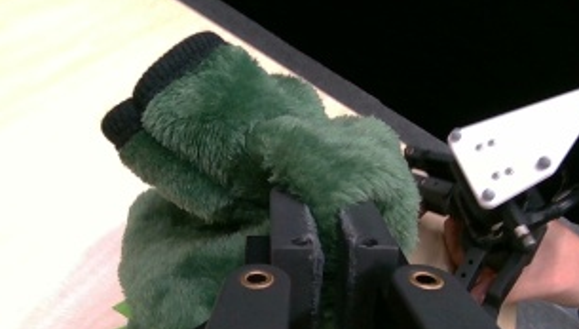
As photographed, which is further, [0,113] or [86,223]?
[0,113]

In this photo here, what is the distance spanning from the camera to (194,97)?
117 mm

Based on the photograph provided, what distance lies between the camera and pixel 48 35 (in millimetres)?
353

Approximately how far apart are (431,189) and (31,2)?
382 millimetres

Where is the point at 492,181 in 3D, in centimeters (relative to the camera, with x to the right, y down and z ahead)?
(11.3, 1.0, 23.1)

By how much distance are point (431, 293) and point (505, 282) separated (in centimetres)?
21.8

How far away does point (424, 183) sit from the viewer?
0.321 meters

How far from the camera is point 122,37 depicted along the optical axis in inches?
15.23

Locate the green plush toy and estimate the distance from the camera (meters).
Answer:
(257, 179), 0.117 meters

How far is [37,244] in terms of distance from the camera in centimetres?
23.7

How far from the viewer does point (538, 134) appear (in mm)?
230

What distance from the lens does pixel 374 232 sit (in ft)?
0.274

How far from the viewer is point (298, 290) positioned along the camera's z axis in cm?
8.1

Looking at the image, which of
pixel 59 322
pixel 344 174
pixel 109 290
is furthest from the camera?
pixel 109 290

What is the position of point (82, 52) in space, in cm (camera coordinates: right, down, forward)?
(-17.8, -9.6, 35.5)

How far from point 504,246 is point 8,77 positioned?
0.373 metres

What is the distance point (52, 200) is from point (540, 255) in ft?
1.081

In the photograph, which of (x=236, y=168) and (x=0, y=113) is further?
(x=0, y=113)
